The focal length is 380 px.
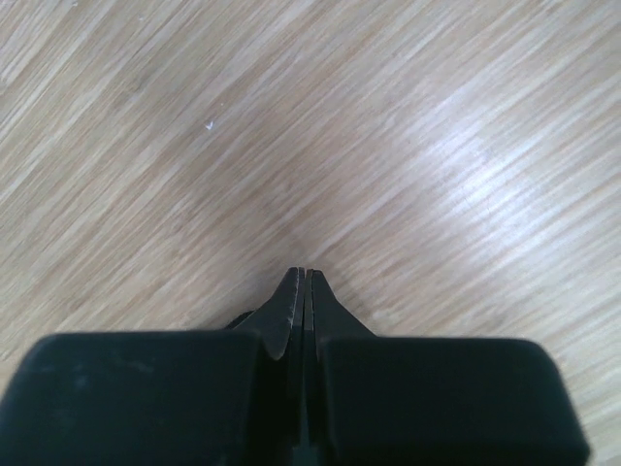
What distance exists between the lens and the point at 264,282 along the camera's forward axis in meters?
0.168

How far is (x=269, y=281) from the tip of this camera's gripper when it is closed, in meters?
0.024

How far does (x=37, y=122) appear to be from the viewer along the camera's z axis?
15.9 centimetres

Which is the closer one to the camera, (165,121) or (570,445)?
(570,445)

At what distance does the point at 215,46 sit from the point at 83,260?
0.369 feet

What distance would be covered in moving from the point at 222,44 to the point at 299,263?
0.302ft

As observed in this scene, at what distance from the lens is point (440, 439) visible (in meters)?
0.030

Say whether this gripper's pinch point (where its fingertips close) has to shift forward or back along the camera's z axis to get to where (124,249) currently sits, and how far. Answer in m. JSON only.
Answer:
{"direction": "forward", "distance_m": 0.021}

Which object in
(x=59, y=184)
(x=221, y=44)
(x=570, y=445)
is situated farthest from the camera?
(x=59, y=184)

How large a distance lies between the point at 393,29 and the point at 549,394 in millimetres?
138

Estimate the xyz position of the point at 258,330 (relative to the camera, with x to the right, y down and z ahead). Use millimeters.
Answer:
(-12, 22, 85)

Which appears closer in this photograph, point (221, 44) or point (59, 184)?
point (221, 44)

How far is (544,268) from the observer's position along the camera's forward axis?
6.05 inches

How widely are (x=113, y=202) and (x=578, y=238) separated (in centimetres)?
19.4

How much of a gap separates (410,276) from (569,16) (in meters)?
0.109

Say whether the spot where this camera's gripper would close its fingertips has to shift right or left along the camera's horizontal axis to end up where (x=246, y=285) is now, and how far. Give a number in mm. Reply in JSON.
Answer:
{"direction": "left", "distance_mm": 26}

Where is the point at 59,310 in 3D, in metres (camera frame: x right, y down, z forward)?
(-0.122, 0.038, 0.182)

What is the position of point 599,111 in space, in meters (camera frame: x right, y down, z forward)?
(0.105, -0.044, 0.137)

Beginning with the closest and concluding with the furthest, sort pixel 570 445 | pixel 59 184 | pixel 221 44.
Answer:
pixel 570 445 < pixel 221 44 < pixel 59 184

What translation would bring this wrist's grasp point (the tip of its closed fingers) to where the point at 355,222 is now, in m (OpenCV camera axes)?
(0.021, -0.022, 0.007)

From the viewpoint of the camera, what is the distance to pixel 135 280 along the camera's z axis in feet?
0.570

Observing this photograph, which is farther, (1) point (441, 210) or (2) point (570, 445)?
(1) point (441, 210)

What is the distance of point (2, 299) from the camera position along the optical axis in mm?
184

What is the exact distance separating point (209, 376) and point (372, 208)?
0.128 meters

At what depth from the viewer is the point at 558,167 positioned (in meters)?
0.143

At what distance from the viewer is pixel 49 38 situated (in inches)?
5.91

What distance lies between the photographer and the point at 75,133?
0.521 ft
